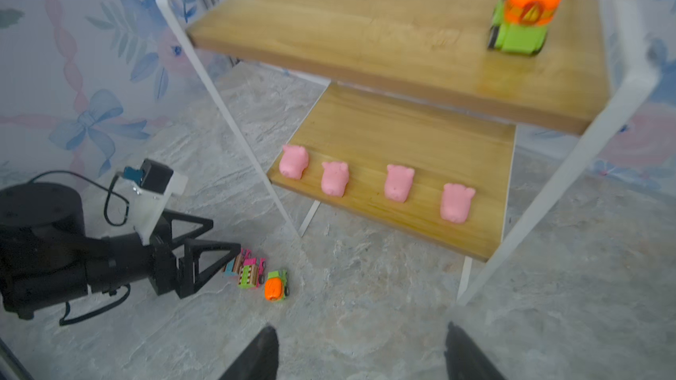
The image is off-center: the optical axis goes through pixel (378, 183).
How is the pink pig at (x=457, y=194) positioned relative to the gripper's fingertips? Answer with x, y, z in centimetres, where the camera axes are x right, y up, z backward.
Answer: 10.4, 4.4, -19.2
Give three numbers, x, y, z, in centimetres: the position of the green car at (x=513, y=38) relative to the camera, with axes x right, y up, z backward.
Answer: 8.7, 8.0, -15.3
